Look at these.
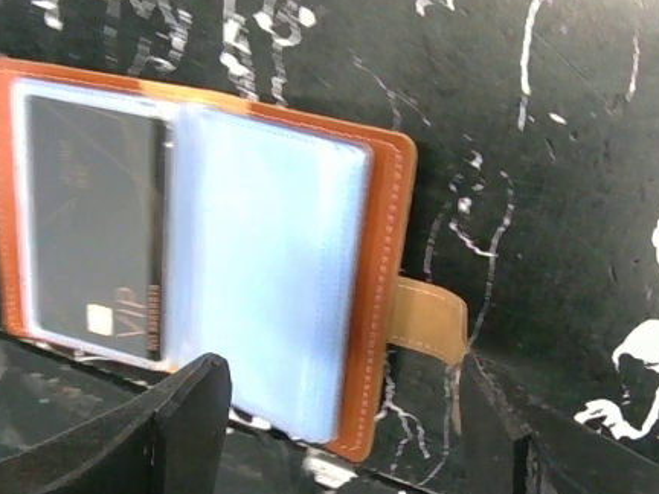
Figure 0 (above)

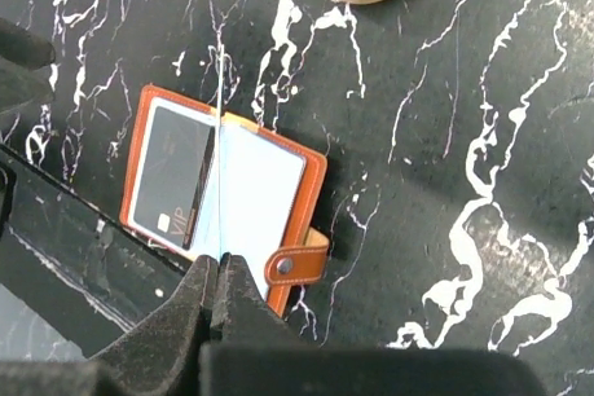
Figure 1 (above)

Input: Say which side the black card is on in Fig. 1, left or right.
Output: left
